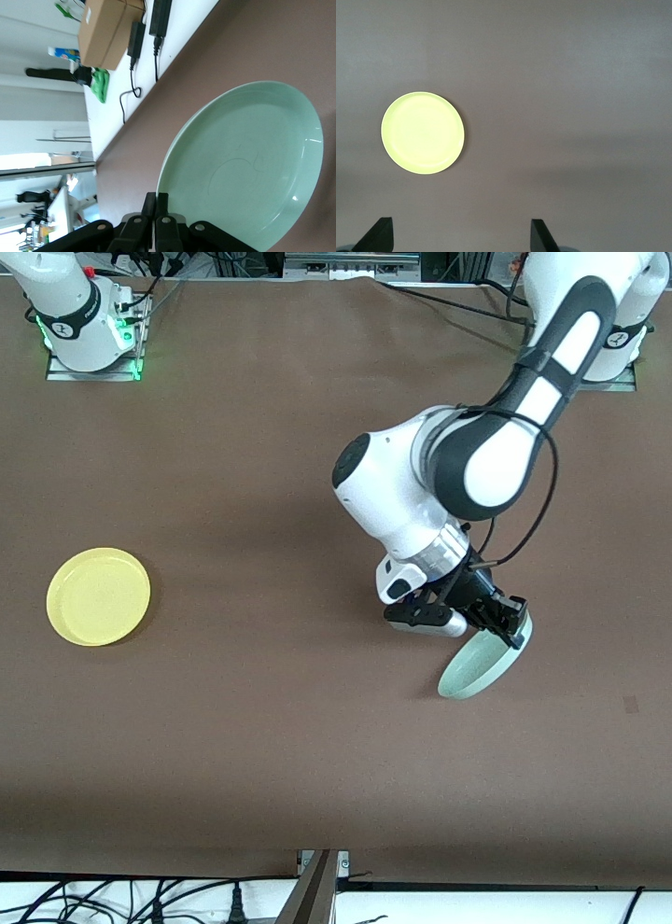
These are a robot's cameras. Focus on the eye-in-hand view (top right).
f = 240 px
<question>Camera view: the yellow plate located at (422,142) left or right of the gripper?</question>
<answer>I'm going with left.</answer>
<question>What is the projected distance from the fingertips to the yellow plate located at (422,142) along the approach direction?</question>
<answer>375 millimetres more.</answer>
